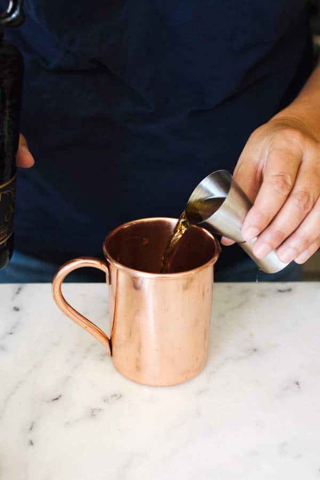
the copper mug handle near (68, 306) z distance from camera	640 mm
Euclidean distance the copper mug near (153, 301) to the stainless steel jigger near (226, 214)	79 mm
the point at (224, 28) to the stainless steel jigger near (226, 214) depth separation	140 mm
